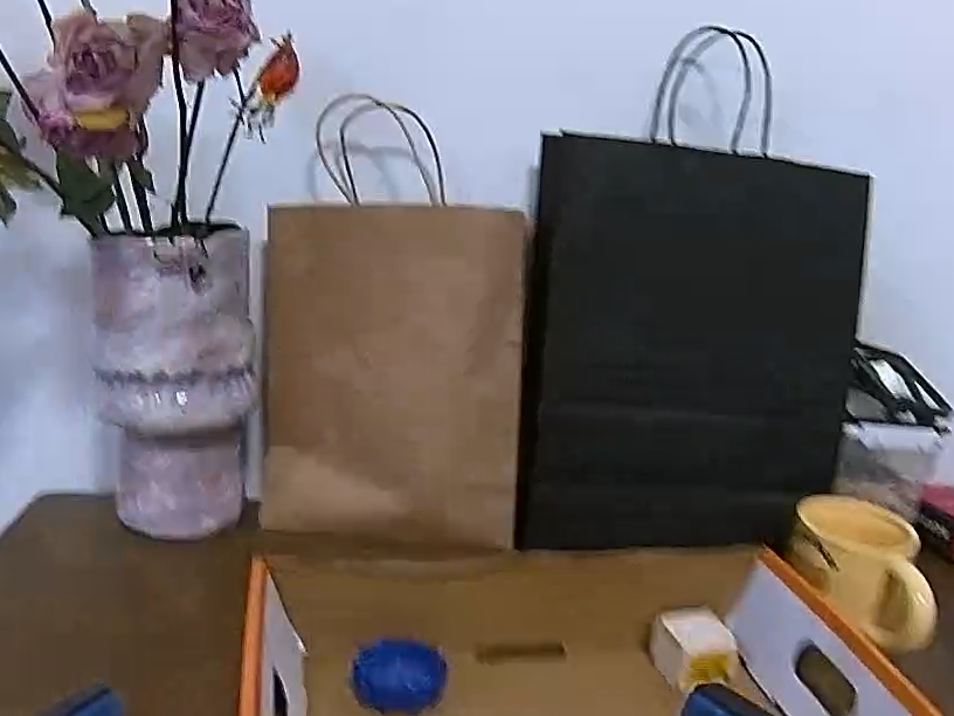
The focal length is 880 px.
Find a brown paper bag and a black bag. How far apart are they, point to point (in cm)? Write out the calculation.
Brown paper bag: at (393, 307), depth ≈ 66.8 cm
Black bag: at (698, 286), depth ≈ 60.7 cm
Offset across the image ≈ 22.5 cm
Depth offset = 66.8 - 60.7 = 6.1 cm
Straight-line distance = √(offset across the image² + depth offset²) = √(22.5² + 6.1²) = 23.3 cm
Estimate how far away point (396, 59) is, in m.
0.654
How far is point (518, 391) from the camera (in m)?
0.670
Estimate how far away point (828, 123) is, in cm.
65.7
